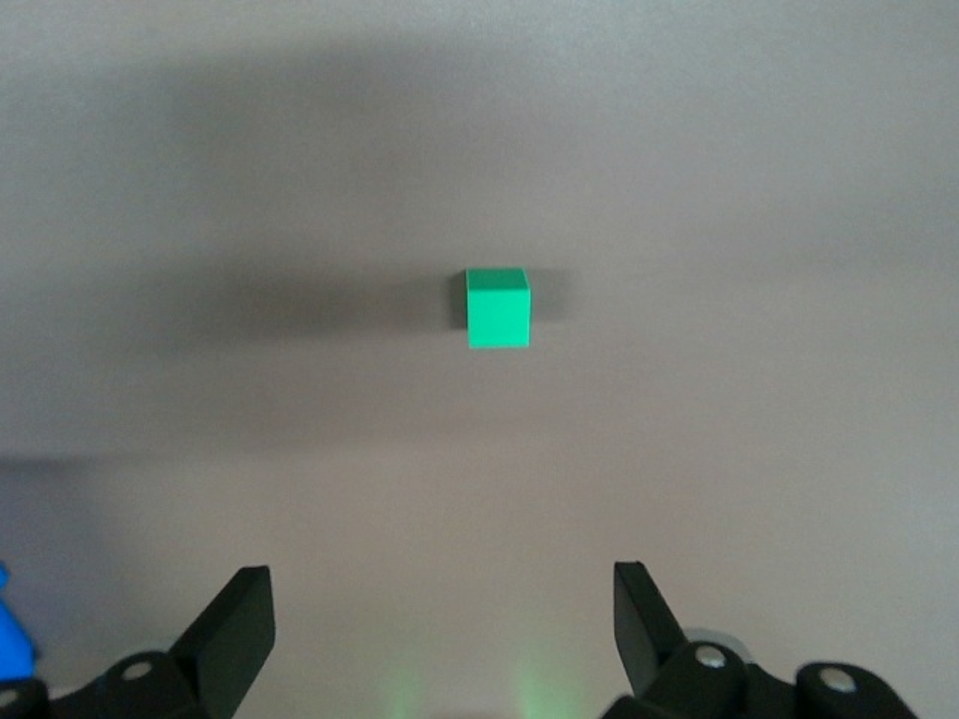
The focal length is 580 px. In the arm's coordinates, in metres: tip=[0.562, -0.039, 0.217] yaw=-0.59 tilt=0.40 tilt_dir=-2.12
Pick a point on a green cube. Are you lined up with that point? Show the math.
Green cube: at (498, 291)
Going straight down, the gripper lands at: (455, 284)
Gap right in the picture ~ 0.024 m
Gap up in the picture ~ 0.010 m
Picture right, in the arm's axes = (cos(yaw), sin(yaw)) = (cos(-0.59), sin(-0.59)) = (0.831, -0.556)
Picture up, in the arm's axes = (-sin(yaw), cos(yaw)) = (0.556, 0.831)
Move = gap right * picture right + gap up * picture up = 0.024 * (0.831, -0.556) + 0.010 * (0.556, 0.831) = (0.026, -0.005) m
Goal = tip + move = (0.562, -0.039) + (0.026, -0.005) = (0.588, -0.044) m
Distance to move = sqrt(0.026**2 + (-0.005)**2) = 0.026 m
Lined up (within 0.02 m)? 0.026 >= 0.02, so no
